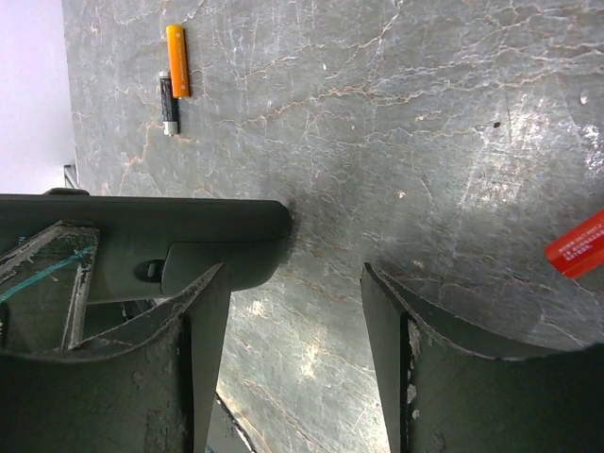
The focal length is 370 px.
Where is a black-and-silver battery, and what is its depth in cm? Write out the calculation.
Position in the image: (168, 101)
Edges: (166, 72), (172, 135)
Span in pixels = √((172 − 166)² + (135 − 72)²) = 63 px
Real span ≈ 4.1 cm
Depth = focal length × real span / span in pixels = 370 × 4.1 / 63 = 24.1 cm
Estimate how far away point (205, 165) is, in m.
0.241
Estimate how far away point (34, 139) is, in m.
0.540
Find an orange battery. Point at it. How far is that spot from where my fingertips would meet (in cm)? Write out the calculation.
Where the fingertips would meet: pixel (294, 272), depth ≈ 14.9 cm
Orange battery: pixel (175, 33), depth ≈ 22.7 cm
Forward = object depth − fingertip depth = 22.7 − 14.9 = 7.8 cm
Right of the fingertips ≈ -7.5 cm
Down from the fingertips ≈ -13.8 cm
Distance = √(forward² + right² + down²) = √(7.8² + (-7.5)² + (-13.8)²) = 17.5 cm
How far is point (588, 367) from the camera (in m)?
0.038
